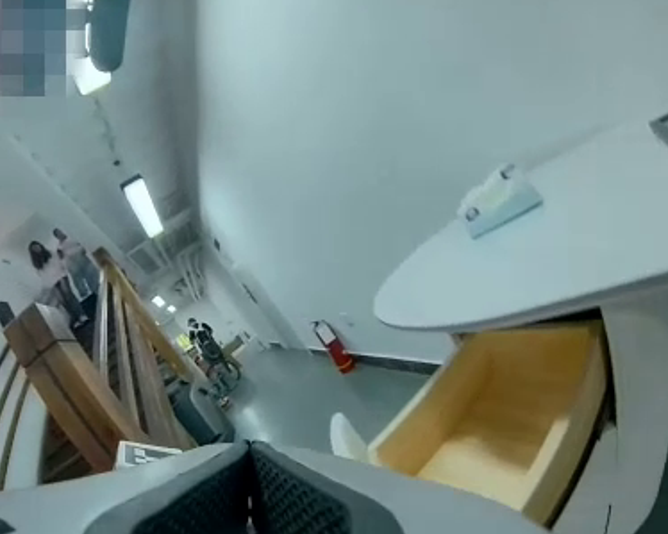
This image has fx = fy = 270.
Prompt: farther from camera: the spot at pixel <297, 72> or the spot at pixel <206, 158>?
A: the spot at pixel <297, 72>
B: the spot at pixel <206, 158>
Response: B: the spot at pixel <206, 158>

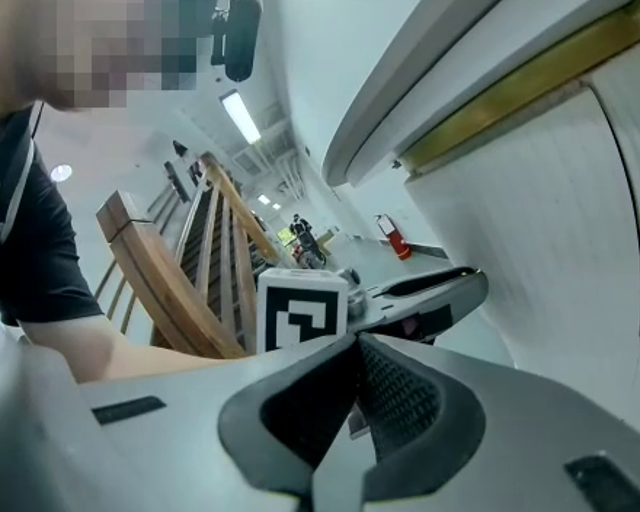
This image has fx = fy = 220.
Prompt: farther from camera: the spot at pixel <364, 63> or the spot at pixel <408, 262>?
A: the spot at pixel <364, 63>
B: the spot at pixel <408, 262>
Response: B: the spot at pixel <408, 262>

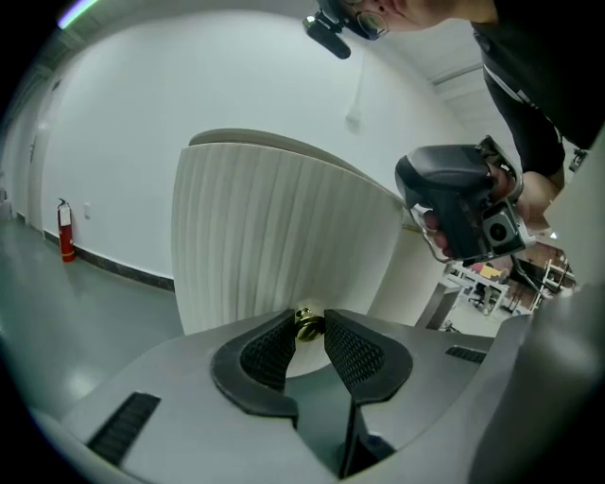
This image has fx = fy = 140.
Prompt: farther from camera: the spot at pixel <342, 120> or the spot at pixel <408, 140>?
A: the spot at pixel <342, 120>
B: the spot at pixel <408, 140>
Response: B: the spot at pixel <408, 140>

